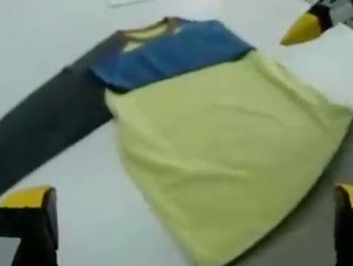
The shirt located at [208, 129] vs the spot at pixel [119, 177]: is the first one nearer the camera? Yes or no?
No.
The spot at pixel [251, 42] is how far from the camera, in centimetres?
It's about 48.4 centimetres away.
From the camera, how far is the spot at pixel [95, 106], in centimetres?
The spot at pixel [95, 106] sits about 33.3 centimetres away.
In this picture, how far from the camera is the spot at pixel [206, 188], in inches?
I'd estimate 10.6 inches.
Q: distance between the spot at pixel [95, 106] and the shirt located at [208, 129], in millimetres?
It's about 166 millimetres.
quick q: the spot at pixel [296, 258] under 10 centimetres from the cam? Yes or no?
No.
